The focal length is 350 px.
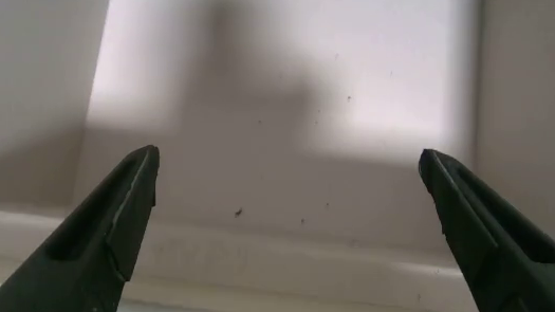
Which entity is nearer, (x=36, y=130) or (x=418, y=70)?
(x=36, y=130)

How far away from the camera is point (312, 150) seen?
0.285 meters

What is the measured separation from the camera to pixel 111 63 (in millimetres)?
283

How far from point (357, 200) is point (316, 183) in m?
0.036

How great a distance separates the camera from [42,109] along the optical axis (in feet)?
0.734

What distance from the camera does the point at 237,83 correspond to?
286mm

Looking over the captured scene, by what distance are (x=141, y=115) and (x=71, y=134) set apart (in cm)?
5.4

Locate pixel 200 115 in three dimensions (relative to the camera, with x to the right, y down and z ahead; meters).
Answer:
(-0.064, -0.033, 0.283)

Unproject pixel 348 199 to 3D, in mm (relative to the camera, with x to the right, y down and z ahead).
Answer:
(58, 36, 283)

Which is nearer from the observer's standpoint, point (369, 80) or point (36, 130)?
point (36, 130)

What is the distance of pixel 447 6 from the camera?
0.293 metres

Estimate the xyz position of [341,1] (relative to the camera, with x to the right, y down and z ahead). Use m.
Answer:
(0.054, -0.129, 0.294)

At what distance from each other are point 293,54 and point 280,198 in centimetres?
11.9

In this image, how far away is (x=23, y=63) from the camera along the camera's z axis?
0.206 meters

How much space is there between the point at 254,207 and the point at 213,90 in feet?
0.336

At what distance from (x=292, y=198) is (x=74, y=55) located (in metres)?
0.198

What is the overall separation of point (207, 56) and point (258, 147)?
0.087m

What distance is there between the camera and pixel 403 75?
288mm

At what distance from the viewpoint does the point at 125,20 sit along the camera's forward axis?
28.5cm

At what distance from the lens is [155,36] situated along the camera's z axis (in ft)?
0.937

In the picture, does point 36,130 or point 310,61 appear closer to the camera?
point 36,130
